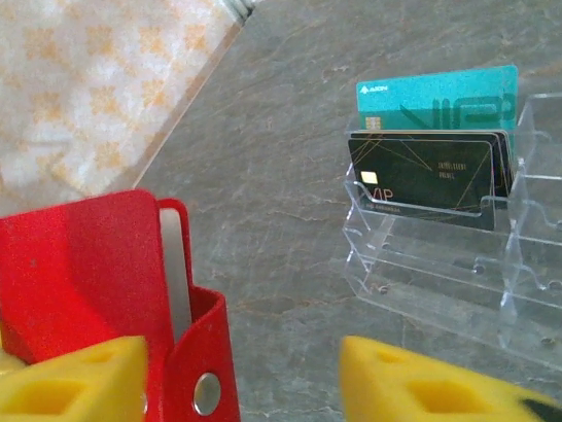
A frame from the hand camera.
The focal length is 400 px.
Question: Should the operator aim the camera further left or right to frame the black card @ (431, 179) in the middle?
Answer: Right

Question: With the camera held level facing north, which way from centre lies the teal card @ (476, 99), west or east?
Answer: East

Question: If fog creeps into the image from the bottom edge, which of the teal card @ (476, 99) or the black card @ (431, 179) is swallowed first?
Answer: The black card

